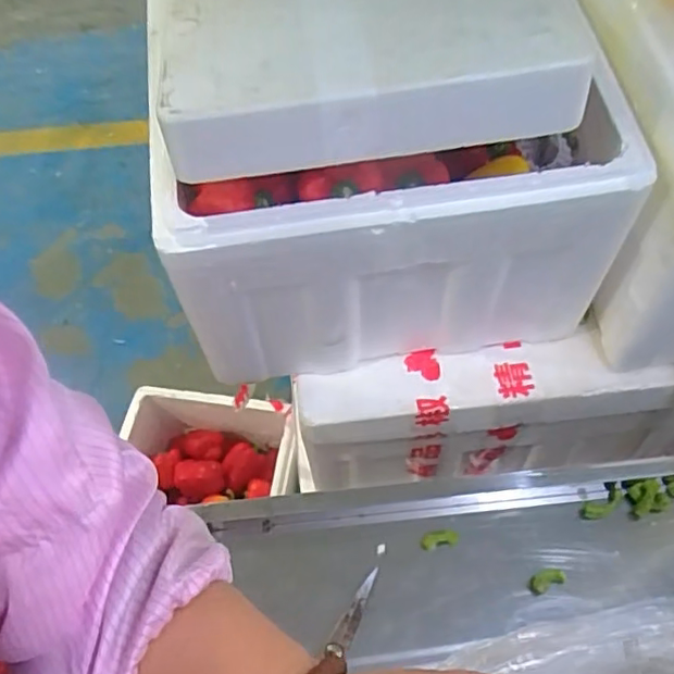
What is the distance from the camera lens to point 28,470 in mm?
267

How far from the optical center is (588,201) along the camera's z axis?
588mm

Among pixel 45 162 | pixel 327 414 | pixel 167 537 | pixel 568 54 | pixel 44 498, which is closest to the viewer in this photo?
pixel 44 498

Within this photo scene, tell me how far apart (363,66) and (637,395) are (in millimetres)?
481

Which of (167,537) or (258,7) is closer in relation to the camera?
(167,537)

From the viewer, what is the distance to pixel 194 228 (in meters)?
0.562

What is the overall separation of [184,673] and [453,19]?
0.542 metres

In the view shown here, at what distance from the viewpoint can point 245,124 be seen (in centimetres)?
51.6

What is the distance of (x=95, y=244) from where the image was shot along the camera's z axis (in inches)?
70.92

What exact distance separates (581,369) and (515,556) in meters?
0.316

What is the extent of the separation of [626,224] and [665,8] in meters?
0.231

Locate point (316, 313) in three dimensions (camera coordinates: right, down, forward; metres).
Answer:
(-0.020, -0.020, 0.655)

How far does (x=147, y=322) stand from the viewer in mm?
1632

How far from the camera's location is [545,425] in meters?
0.798

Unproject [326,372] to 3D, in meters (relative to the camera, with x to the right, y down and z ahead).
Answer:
(-0.012, 0.044, 0.762)

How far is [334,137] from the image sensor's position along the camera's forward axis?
1.747ft

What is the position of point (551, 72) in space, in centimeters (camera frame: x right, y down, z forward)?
(16.5, -20.0, 52.8)

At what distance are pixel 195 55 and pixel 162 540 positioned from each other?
421 mm

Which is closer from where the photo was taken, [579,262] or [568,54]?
[568,54]

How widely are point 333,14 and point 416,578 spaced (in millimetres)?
495

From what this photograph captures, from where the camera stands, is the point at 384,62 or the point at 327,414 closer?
the point at 384,62

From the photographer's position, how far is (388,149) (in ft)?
1.804

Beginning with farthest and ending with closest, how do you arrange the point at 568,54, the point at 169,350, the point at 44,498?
the point at 169,350 → the point at 568,54 → the point at 44,498
